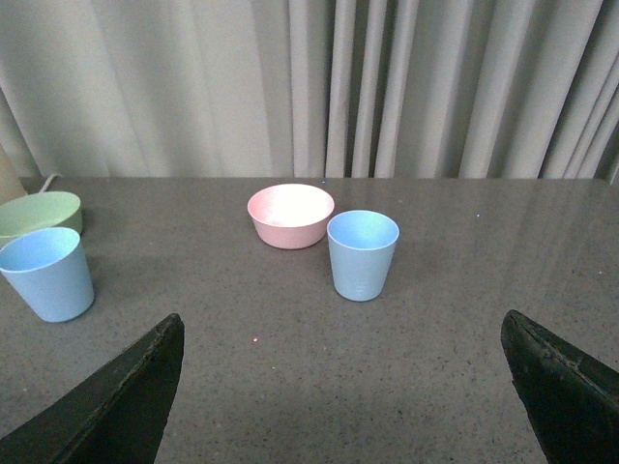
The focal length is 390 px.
Of the spot at <590, 218> and the spot at <580, 345>, the one sitting further away is the spot at <590, 218>.
Of the spot at <263, 76> and the spot at <115, 429>, the one sitting further away is the spot at <263, 76>.
Of the spot at <220, 269> and the spot at <209, 212>, the one sitting further away is the spot at <209, 212>.
